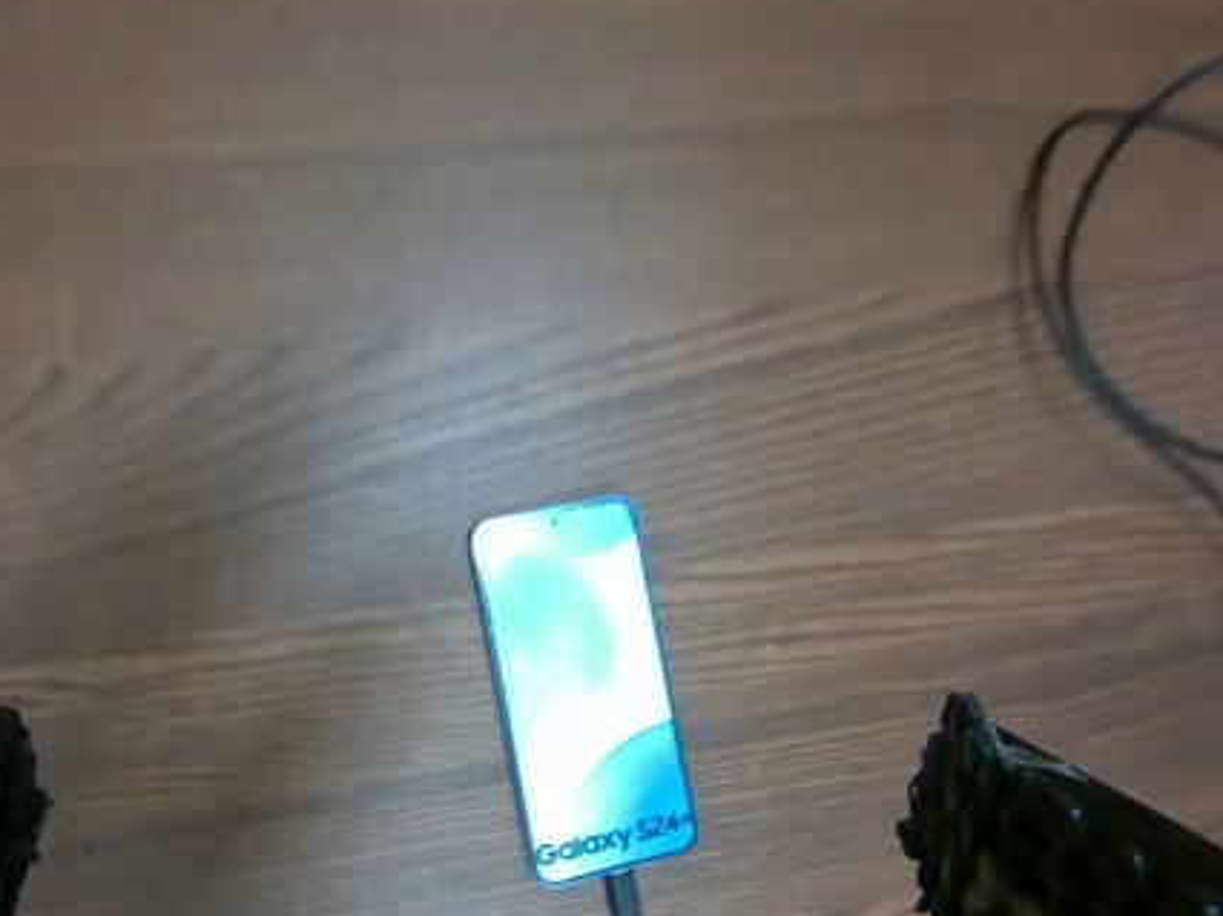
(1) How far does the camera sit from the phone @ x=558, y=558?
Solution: 41.2 centimetres
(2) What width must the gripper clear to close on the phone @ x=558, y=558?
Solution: 7.5 centimetres
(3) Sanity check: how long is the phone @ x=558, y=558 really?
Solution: 15.7 centimetres
